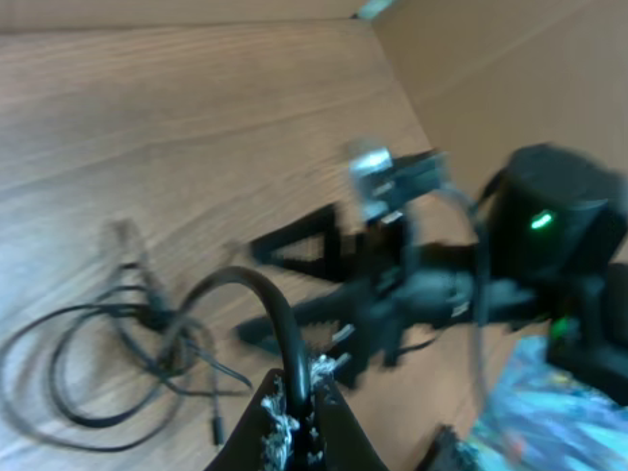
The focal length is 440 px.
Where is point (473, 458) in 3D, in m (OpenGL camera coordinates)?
(0.271, -0.379, -0.742)

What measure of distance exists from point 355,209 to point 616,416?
0.844 m

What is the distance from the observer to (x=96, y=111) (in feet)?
1.649

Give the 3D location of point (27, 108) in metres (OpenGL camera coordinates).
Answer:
(-0.302, 0.134, -0.453)

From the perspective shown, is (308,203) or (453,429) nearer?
(308,203)

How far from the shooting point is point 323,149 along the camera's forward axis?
750 millimetres

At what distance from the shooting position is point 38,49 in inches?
18.86

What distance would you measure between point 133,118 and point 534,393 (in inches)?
45.41

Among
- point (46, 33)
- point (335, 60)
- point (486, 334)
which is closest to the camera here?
point (46, 33)

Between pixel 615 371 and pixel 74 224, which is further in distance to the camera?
pixel 74 224

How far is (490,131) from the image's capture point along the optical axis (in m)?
0.919

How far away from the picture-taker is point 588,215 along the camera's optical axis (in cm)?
24.4

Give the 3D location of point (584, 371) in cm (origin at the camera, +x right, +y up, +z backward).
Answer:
(17.0, -8.6, -27.5)

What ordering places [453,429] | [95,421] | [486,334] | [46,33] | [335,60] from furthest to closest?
[486,334] → [335,60] → [453,429] → [46,33] → [95,421]

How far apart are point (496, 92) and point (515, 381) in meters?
0.754

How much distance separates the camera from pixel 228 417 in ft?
1.643

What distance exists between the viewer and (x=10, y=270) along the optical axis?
0.402 meters

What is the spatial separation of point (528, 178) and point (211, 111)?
1.547ft

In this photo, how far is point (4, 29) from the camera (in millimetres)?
455

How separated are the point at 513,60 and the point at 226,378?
2.539ft

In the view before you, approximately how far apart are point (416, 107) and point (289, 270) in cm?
76.6

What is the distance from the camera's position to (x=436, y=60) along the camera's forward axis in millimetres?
930

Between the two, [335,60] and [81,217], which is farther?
[335,60]
